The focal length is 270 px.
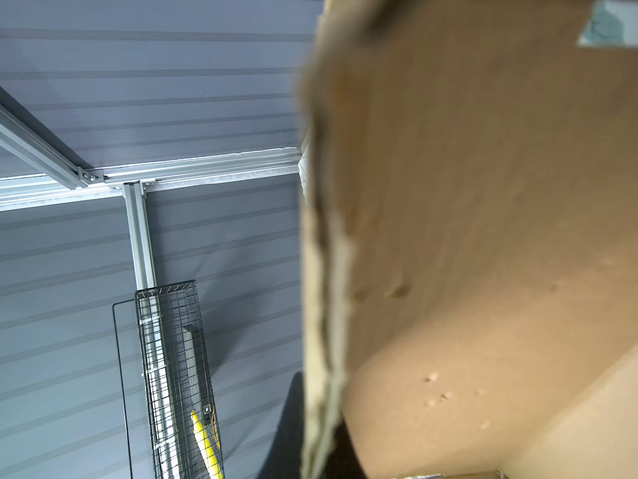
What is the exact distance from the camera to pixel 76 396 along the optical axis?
0.486 metres

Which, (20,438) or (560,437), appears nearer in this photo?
(560,437)

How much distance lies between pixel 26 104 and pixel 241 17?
1.013 feet

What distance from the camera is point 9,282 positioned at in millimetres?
481

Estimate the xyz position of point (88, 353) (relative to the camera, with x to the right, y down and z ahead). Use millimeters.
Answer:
(-435, 200, 501)

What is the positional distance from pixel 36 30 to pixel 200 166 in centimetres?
33.5

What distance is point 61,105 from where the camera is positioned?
14.15 inches

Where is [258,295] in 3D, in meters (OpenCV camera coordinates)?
(-0.140, 0.120, 0.613)

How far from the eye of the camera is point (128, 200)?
0.548 metres

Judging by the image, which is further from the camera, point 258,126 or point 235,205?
point 235,205

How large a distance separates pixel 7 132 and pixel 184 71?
24.1 cm

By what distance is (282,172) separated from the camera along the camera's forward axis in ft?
2.226

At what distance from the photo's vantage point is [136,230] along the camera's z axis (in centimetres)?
54.5

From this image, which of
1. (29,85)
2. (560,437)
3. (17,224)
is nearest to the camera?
(560,437)

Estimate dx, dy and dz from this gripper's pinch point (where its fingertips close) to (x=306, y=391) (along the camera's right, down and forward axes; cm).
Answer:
(0.0, -0.6, -1.4)

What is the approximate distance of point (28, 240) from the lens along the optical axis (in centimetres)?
49.9

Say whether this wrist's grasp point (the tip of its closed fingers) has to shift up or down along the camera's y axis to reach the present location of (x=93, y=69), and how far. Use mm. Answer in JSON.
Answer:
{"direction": "up", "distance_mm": 245}

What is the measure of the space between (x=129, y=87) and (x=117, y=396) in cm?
50.9

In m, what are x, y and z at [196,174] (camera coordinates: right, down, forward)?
(-0.275, -0.138, 0.595)

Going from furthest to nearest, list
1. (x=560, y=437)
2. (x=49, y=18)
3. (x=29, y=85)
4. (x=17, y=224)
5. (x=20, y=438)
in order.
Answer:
(x=17, y=224) → (x=20, y=438) → (x=29, y=85) → (x=49, y=18) → (x=560, y=437)

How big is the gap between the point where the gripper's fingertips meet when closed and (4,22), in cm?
42.0

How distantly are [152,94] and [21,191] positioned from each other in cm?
35.0

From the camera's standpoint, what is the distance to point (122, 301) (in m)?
0.530

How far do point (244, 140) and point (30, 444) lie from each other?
0.640 m

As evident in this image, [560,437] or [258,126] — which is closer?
[560,437]

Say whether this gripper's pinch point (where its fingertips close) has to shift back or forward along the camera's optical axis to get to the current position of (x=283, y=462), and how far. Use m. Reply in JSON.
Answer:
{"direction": "back", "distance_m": 0.036}

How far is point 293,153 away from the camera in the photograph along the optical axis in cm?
66.8
